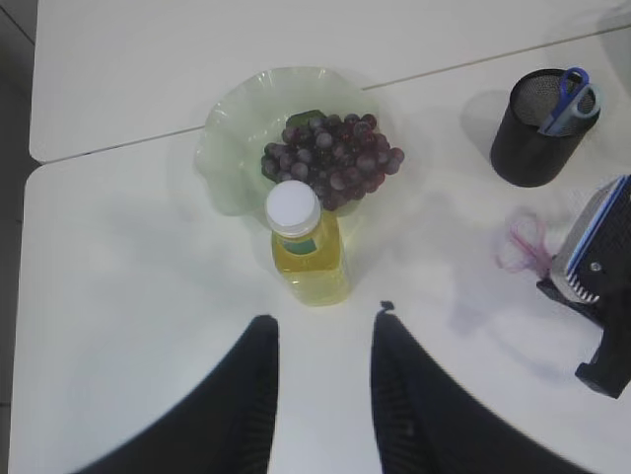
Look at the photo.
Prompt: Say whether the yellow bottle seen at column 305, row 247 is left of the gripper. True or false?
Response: true

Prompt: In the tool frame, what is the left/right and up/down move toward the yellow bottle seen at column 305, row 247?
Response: The gripper should go 13 mm left and 85 mm down.

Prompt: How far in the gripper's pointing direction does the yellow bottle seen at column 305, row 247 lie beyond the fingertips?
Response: 260 mm or so.

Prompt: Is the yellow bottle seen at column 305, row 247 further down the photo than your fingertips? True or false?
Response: False.

